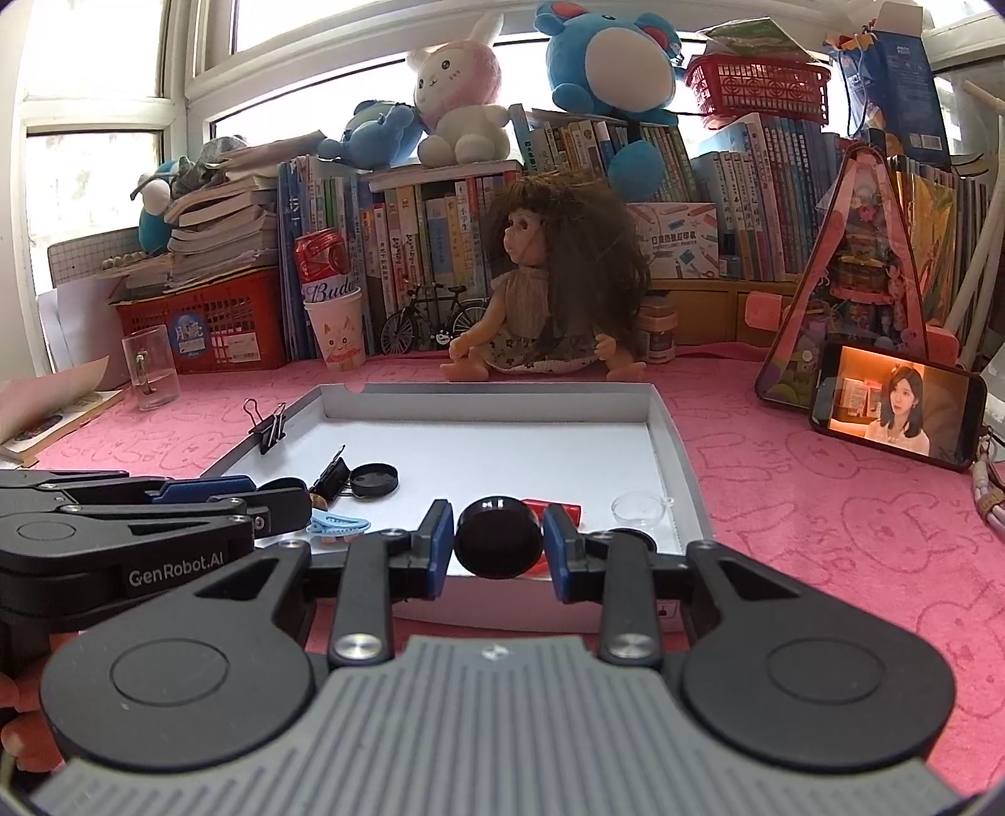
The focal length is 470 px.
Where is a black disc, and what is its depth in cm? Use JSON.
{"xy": [497, 539], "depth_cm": 14.3}
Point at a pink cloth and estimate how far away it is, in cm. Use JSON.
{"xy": [887, 533], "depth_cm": 20.1}
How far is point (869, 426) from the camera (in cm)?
29.4
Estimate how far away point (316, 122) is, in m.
0.727
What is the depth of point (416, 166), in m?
0.575
